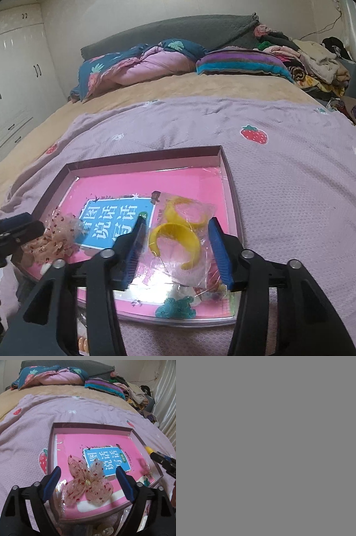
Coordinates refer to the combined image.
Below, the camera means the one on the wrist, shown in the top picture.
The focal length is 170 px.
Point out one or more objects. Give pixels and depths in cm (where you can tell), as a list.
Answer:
- box (151, 156): 26.9 cm
- bow (55, 238): 16.9 cm
- clear plastic bag (178, 241)
- book (123, 186): 26.4 cm

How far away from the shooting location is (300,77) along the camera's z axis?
0.923 meters

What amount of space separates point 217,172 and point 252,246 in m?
0.128

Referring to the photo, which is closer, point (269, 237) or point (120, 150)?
point (269, 237)

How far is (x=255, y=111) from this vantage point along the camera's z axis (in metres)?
0.389

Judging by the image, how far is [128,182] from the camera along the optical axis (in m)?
0.270

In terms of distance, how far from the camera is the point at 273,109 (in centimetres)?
39.4

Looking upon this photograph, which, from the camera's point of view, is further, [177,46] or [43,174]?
[177,46]

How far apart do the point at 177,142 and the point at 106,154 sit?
0.156 metres

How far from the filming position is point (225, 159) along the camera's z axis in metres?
0.222

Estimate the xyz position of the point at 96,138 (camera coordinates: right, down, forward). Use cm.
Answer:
(-22.2, -10.8, 41.0)

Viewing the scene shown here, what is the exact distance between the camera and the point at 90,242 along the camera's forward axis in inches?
7.52

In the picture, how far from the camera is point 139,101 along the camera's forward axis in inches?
25.38

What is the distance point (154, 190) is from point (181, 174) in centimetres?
5.0

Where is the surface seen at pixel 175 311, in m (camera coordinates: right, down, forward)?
(-0.002, 0.126, 0.122)

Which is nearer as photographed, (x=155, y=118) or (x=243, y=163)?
(x=243, y=163)

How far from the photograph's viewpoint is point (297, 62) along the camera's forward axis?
873 mm

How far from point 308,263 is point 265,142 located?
227mm
